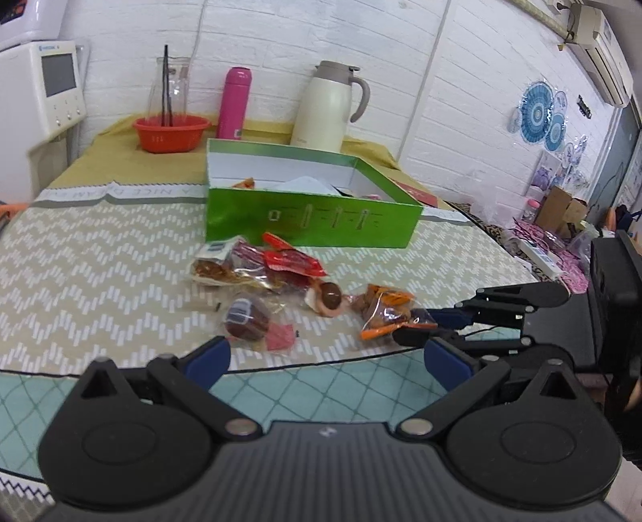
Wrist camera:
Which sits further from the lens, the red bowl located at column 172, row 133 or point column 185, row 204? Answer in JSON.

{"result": "red bowl located at column 172, row 133"}

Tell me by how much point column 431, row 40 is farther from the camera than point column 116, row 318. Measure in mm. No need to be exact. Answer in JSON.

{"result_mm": 497}

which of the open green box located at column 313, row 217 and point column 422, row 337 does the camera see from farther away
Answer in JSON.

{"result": "open green box located at column 313, row 217"}

